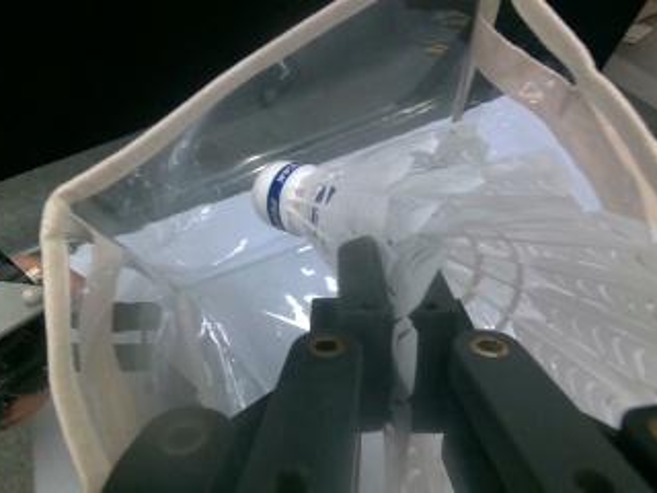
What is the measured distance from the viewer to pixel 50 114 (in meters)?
1.135

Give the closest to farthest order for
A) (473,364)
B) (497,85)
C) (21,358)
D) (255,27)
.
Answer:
(473,364)
(21,358)
(497,85)
(255,27)

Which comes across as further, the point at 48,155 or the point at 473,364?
the point at 48,155

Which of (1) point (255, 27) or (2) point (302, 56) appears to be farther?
(1) point (255, 27)

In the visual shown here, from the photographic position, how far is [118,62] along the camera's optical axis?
1084 millimetres

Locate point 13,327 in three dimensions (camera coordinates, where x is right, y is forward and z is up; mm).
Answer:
(-122, 174, -31)

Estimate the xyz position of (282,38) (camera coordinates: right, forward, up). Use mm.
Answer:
(-19, 182, 85)

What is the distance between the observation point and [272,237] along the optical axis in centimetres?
38.5

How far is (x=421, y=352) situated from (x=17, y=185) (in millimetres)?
1584

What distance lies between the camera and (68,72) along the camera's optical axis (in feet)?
3.489

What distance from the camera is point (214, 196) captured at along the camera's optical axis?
415mm

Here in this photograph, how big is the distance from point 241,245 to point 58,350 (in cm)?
23.6

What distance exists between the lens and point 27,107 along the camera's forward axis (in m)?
1.101

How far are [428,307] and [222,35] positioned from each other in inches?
47.43

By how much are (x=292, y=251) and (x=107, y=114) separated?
105.5 centimetres

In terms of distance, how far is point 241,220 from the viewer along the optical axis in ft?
1.305

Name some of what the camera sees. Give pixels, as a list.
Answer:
- shuttlecock (522, 237)

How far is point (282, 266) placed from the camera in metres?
0.368
